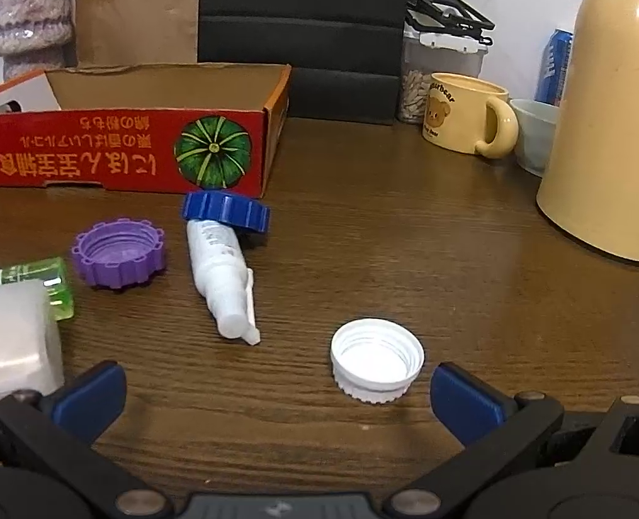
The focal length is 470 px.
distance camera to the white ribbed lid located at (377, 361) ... 19.9 centimetres.
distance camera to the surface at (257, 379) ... 20.4 centimetres.
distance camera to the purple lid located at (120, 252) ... 25.3 centimetres.
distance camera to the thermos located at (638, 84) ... 26.8 centimetres.
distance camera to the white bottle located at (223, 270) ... 22.9 centimetres.
